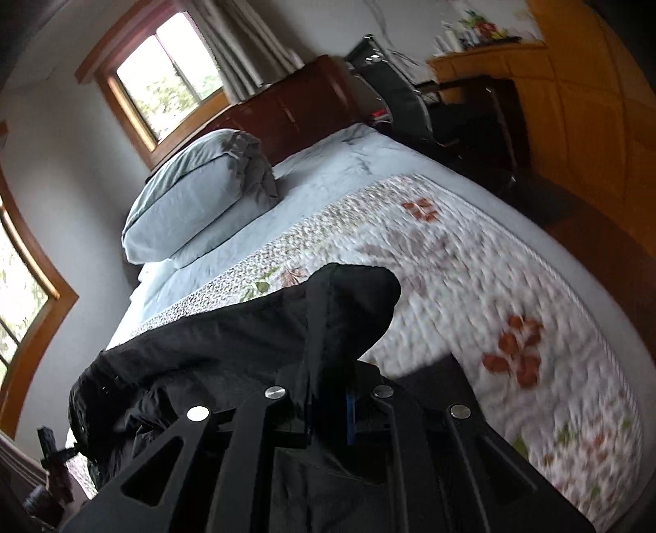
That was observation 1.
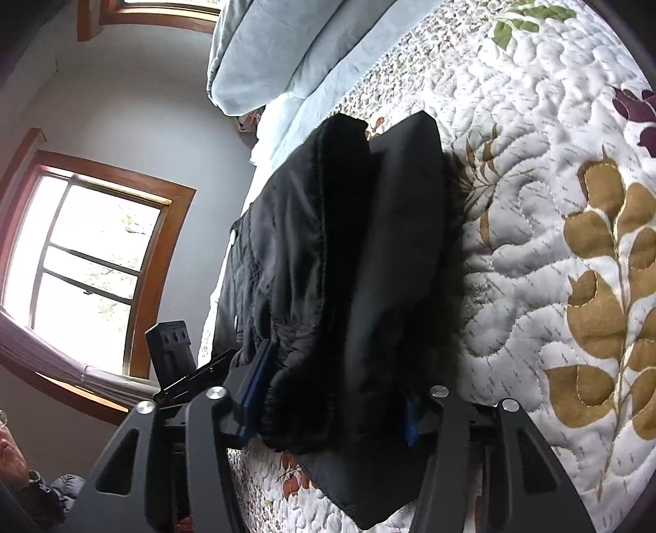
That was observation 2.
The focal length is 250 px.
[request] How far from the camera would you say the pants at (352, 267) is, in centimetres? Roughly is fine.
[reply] 10 centimetres.
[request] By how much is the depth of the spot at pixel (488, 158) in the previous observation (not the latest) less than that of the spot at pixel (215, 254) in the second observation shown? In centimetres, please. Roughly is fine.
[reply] 70 centimetres.
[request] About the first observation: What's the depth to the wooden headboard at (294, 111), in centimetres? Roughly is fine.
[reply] 147 centimetres.
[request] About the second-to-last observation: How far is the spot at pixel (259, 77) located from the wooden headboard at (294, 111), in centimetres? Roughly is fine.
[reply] 37 centimetres.
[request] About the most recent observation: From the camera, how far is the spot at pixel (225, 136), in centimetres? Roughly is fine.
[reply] 168 centimetres.
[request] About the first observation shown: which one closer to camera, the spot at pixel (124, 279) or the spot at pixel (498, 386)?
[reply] The spot at pixel (498, 386).
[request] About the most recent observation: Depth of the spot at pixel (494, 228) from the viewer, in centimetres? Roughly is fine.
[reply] 9 centimetres.
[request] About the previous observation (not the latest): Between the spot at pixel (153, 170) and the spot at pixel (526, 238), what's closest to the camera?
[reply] The spot at pixel (526, 238).
